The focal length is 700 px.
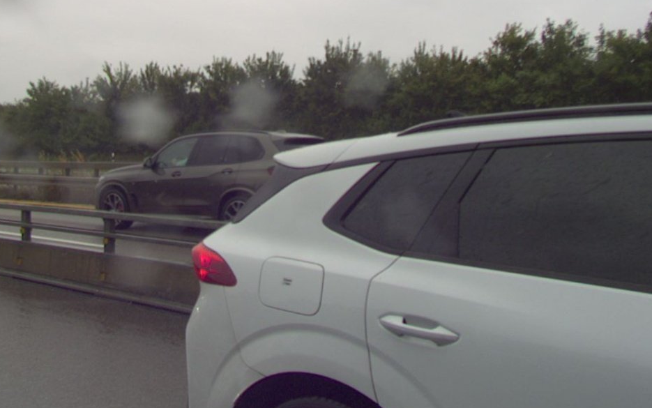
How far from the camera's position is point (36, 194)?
19867 millimetres

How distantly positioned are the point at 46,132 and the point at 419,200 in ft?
206

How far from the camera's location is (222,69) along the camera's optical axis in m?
50.7

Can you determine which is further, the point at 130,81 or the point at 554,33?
the point at 130,81

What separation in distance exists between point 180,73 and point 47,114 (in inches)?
643

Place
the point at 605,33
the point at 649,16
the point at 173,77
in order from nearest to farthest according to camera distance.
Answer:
the point at 649,16 < the point at 605,33 < the point at 173,77

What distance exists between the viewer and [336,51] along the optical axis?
4539cm

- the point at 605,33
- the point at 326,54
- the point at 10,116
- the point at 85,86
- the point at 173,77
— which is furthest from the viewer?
the point at 10,116

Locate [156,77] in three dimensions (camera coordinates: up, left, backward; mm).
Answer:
(9686, 13369, -53318)

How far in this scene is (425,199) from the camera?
7.34ft

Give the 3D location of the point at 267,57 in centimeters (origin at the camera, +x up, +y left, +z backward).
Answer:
(976, 399, -4711)

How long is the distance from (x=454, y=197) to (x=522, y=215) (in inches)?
11.1

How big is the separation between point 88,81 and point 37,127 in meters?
6.63

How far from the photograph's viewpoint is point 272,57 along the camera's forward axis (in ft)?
156

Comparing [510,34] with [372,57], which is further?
[372,57]

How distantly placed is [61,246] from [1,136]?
57.4 meters

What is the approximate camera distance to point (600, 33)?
3859 cm

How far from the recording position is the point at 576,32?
3772 cm

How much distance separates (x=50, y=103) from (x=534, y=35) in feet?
137

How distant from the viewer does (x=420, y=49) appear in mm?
42411

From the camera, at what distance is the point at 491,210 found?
231 centimetres

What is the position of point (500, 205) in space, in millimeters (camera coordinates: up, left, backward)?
(1, -505, -2176)

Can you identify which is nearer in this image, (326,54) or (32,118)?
(326,54)
